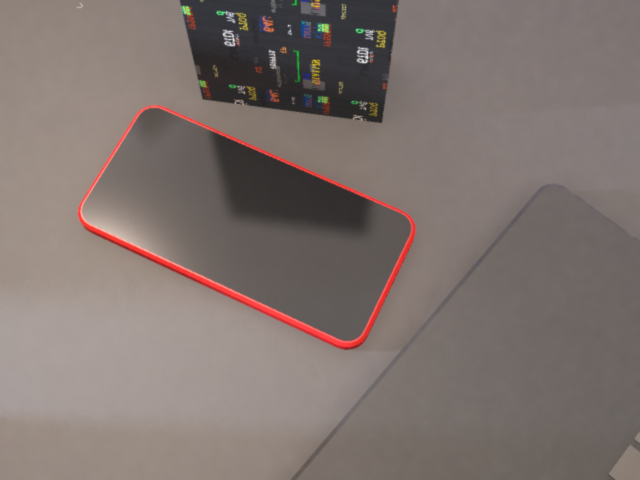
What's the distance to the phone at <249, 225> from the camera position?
Approx. 42.8 centimetres.

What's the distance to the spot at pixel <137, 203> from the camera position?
Approx. 43.2 centimetres.

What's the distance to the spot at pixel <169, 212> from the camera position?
Approx. 43.1 centimetres.

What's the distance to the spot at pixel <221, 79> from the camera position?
Approx. 44.0 centimetres.

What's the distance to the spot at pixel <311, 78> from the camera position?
Approx. 42.7 centimetres.

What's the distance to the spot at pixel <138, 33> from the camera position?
Approx. 47.6 centimetres.

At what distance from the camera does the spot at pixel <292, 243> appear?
Approx. 42.5 centimetres.

